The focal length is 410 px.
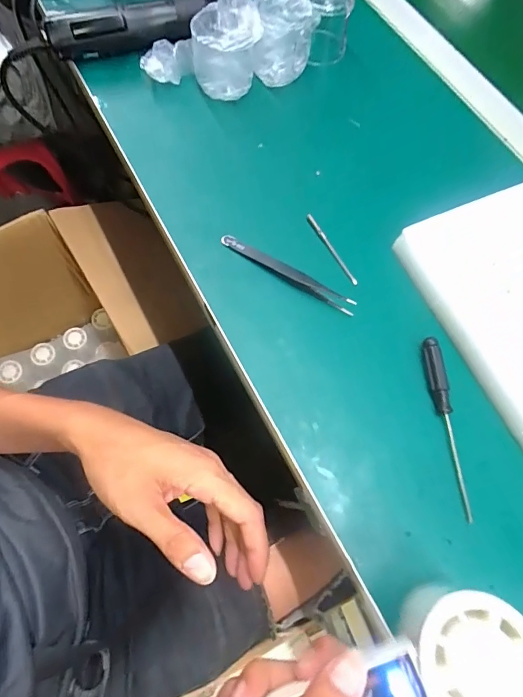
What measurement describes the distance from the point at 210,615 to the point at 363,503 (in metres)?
0.23

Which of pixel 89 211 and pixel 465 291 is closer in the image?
pixel 465 291

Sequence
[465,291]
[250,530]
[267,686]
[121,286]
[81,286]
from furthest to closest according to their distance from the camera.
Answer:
1. [81,286]
2. [121,286]
3. [465,291]
4. [250,530]
5. [267,686]

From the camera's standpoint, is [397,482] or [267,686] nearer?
[267,686]

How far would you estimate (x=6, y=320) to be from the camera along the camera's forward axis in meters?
1.02

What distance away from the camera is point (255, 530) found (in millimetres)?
287

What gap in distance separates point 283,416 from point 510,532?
17.4 centimetres

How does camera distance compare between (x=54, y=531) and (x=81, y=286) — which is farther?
(x=81, y=286)

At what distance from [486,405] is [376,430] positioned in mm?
87

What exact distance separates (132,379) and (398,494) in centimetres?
34.9

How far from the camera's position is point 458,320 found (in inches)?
13.24

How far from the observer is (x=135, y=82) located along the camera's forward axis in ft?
1.45

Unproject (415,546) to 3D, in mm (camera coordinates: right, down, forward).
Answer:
(105, 135, 280)

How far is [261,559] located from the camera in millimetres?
289

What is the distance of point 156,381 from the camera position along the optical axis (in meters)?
0.53

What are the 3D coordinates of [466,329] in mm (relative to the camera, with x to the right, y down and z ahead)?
(166, -16, 334)

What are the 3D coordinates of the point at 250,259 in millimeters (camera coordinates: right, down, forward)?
(-10, -77, 356)

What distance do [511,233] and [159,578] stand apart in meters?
0.45

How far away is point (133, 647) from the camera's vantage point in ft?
1.25

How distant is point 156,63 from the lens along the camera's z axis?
1.358ft

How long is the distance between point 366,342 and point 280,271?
0.09 m

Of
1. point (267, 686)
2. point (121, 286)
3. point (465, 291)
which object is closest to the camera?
point (267, 686)

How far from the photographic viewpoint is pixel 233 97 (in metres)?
0.42
